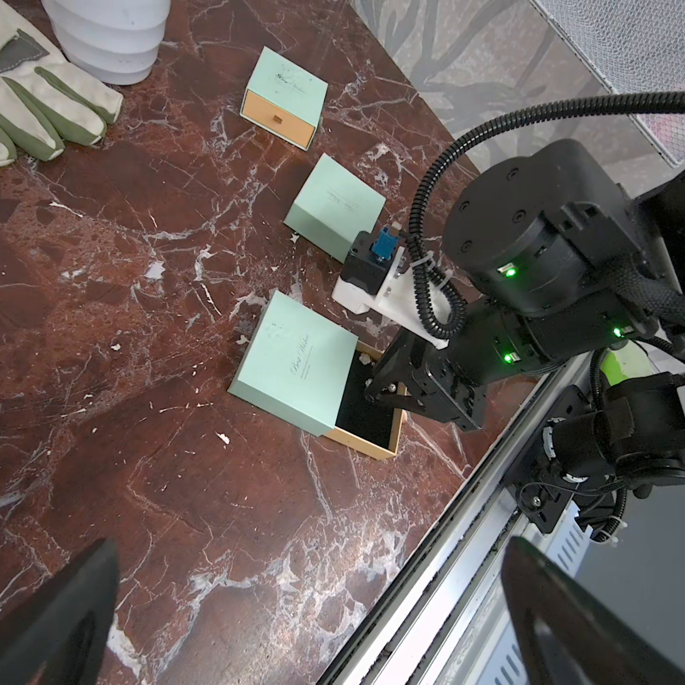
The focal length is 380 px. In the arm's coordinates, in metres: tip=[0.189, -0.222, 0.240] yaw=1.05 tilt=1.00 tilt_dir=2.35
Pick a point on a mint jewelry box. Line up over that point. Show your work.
Mint jewelry box: at (306, 367)
Going straight down, the gripper lands at: (187, 554)
Error right in the picture ~ 0.078 m
Error up in the picture ~ 0.138 m
Picture right, in the arm's axes = (cos(yaw), sin(yaw)) = (cos(1.05), sin(1.05)) = (0.498, 0.867)
Picture up, in the arm's axes = (-sin(yaw), cos(yaw)) = (-0.867, 0.498)
Move = error right * picture right + error up * picture up = 0.078 * (0.498, 0.867) + 0.138 * (-0.867, 0.498) = (-0.081, 0.136) m
Goal = tip + move = (0.189, -0.222) + (-0.081, 0.136) = (0.108, -0.086) m
Length of the move = sqrt((-0.081)**2 + 0.136**2) = 0.158 m
Lined up already (within 0.02 m)? 0.158 >= 0.02, so no
